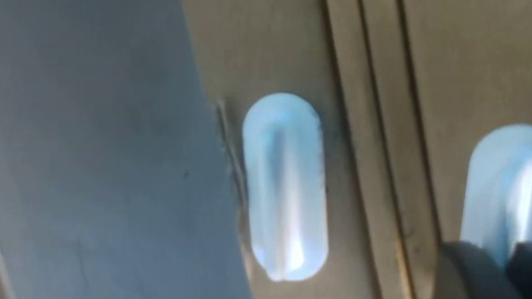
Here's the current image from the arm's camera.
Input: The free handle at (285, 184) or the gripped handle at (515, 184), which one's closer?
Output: The nearer one is the gripped handle.
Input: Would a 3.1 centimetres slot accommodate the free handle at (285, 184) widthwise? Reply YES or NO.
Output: YES
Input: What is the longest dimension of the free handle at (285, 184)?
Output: It's about 4.1 centimetres long.
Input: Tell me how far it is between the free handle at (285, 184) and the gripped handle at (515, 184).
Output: Approximately 4.3 centimetres.
